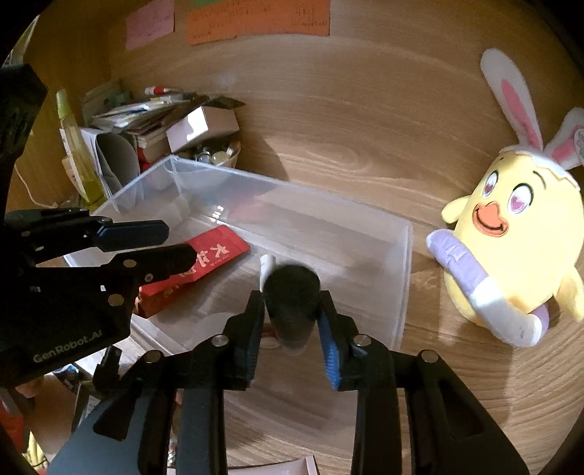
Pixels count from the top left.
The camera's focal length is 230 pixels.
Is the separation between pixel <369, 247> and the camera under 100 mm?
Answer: no
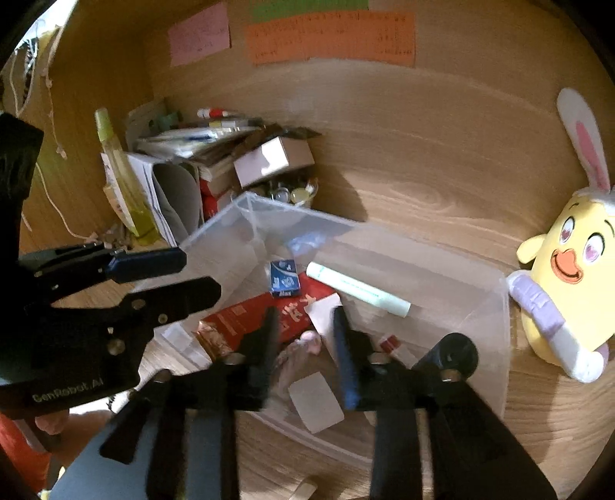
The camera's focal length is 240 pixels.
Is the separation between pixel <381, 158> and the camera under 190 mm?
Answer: no
